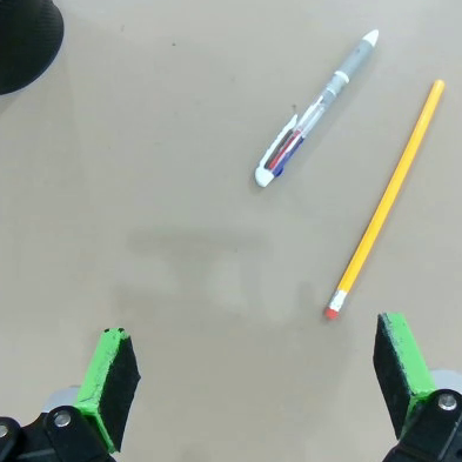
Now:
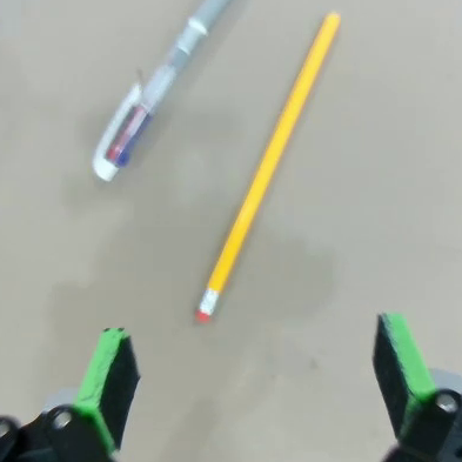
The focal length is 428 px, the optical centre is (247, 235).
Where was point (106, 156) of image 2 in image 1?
[266, 167]
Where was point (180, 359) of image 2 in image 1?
[305, 354]
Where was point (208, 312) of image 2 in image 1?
[337, 309]
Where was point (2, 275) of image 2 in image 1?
[154, 255]
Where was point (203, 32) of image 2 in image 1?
[347, 80]
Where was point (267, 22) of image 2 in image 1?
[392, 81]
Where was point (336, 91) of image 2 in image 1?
[442, 141]
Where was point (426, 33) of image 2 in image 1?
out of view
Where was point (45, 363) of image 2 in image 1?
[177, 345]
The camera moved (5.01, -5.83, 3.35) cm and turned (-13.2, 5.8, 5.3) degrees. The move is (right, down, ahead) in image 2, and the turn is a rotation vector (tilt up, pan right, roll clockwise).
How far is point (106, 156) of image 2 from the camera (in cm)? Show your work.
Match in image 1: (266, 167)
Lens distortion: too large to triangulate
Estimated depth ≈ 20.2 cm
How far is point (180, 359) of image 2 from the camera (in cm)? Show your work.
Match in image 1: (305, 354)
Lens distortion: small
Without the rotation = (305, 354) rotated by (13.2, -5.8, -5.3) degrees = (266, 248)
Disparity in y = 248 − 359 = -111 px
Pixels from centre = 248 − 235 = 13 px
Depth = (focal length × move down − pixels from centre × move ahead) / disparity = (428 × (-5.83) − 13 × 3.35) / (-111) = (-2495.24 − 43.55) / (-111) = -2538.79 / (-111) = 22.9 cm
